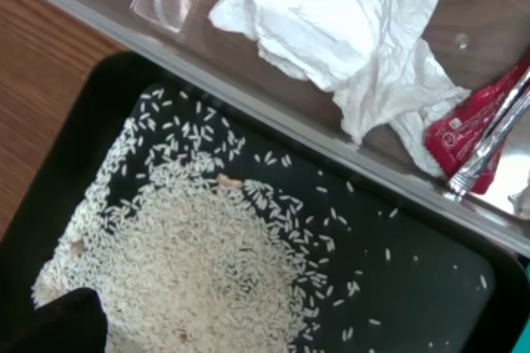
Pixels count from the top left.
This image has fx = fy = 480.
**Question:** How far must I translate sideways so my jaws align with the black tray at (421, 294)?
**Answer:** right: 50mm

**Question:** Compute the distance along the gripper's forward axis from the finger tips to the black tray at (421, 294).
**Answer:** 143mm

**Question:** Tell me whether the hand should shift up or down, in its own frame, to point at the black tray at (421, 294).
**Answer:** down

